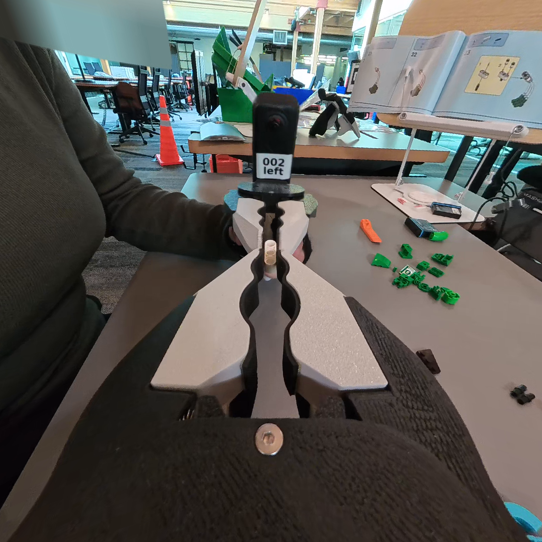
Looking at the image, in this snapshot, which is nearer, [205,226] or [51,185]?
[51,185]

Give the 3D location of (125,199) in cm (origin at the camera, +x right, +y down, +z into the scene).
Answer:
(-20.9, -10.3, 34.6)

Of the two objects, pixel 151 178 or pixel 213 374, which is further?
pixel 151 178

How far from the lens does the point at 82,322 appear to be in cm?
29.8

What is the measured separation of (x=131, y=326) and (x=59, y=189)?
0.144 meters

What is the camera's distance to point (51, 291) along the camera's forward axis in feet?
0.711

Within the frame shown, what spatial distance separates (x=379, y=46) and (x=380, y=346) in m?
0.696

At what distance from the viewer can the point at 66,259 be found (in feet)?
0.743

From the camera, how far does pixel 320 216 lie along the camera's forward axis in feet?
1.603

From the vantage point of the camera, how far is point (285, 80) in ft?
6.004

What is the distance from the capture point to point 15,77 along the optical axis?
20.1 cm

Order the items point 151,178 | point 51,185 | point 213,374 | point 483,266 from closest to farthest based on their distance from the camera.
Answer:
point 213,374 < point 51,185 < point 483,266 < point 151,178

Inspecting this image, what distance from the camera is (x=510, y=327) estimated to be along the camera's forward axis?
0.919 ft

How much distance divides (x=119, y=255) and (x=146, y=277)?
1470mm

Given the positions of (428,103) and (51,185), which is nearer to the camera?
(51,185)

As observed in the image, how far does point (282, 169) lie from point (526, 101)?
0.471 meters

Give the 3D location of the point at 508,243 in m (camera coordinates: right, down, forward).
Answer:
(0.483, -0.057, 0.489)

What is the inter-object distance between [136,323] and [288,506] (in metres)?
0.264

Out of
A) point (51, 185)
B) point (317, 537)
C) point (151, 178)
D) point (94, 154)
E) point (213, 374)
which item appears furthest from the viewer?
point (151, 178)

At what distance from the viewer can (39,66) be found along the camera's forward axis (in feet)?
0.746

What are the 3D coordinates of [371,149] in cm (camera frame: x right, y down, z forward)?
(28.2, -34.1, 67.7)

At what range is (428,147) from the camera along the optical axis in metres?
0.728

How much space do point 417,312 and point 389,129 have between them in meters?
0.988
